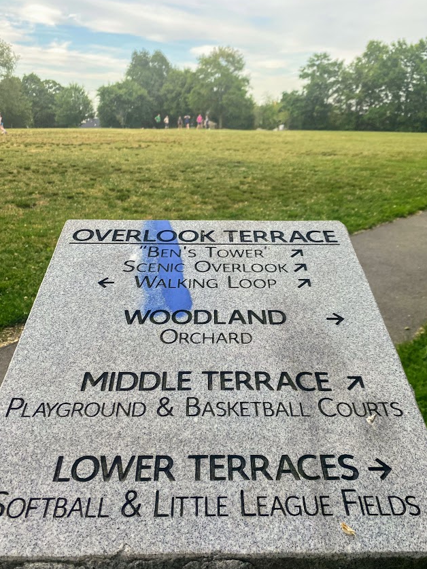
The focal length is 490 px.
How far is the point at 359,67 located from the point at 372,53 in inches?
216

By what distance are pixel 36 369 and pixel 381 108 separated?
64795 mm

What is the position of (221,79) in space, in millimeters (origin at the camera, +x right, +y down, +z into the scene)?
(1019, -26892, 63323)

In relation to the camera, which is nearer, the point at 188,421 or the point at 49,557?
the point at 49,557

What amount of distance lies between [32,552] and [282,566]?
1.38 metres

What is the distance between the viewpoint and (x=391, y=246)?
9.31 meters

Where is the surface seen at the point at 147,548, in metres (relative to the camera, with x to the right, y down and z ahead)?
(-0.36, 1.47, 2.74)

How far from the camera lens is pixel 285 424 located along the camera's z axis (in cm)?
327

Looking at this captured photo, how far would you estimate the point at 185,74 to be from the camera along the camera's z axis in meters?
65.9

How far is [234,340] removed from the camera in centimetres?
373

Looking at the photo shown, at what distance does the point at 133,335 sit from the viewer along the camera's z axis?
146 inches

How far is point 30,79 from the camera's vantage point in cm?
5412

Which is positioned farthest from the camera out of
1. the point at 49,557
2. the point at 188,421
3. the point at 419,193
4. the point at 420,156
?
the point at 420,156

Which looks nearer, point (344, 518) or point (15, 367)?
point (344, 518)

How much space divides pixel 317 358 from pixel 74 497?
1887 millimetres

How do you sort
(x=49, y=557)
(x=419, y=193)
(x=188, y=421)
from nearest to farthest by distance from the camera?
(x=49, y=557), (x=188, y=421), (x=419, y=193)

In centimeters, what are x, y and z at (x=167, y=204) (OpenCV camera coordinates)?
(-115, -201, 1222)

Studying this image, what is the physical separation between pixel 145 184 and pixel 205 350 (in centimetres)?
1160

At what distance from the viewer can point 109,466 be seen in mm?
3050

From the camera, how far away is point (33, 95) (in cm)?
5252

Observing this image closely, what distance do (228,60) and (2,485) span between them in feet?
237

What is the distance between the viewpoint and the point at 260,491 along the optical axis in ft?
9.74

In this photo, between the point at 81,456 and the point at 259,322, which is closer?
the point at 81,456
